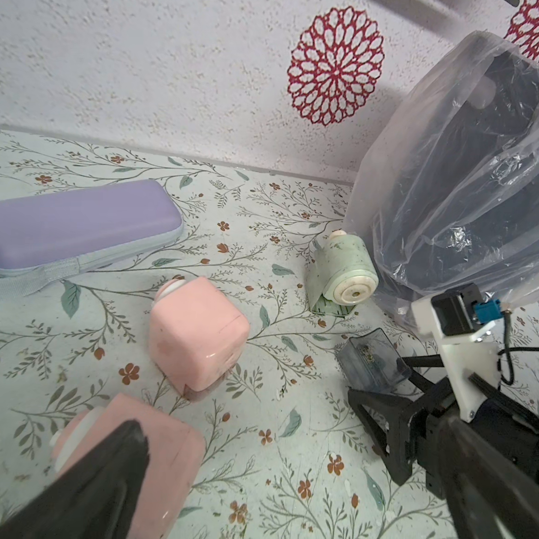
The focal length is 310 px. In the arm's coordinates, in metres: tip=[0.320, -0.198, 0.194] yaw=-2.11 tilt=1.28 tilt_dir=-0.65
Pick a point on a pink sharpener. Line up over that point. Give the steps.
Pink sharpener: at (168, 454)
Going straight down, the gripper lands at: (207, 525)
Error right in the image ≈ -0.037 m
Error up in the image ≈ 0.019 m
Image right, in the arm's axes = (cos(yaw), sin(yaw)) = (cos(-2.11), sin(-2.11)) = (-0.513, -0.858)
Image up, in the arm's axes = (-sin(yaw), cos(yaw)) = (0.858, -0.513)
Move = error right * image right + error up * image up = -0.037 * (-0.513, -0.858) + 0.019 * (0.858, -0.513) = (0.035, 0.022) m
New position = tip + move = (0.320, -0.198) + (0.035, 0.022) = (0.355, -0.176) m
Distance to move = sqrt(0.035^2 + 0.022^2) = 0.041 m
Lined up already (within 0.02 m)? 0.041 >= 0.02, so no
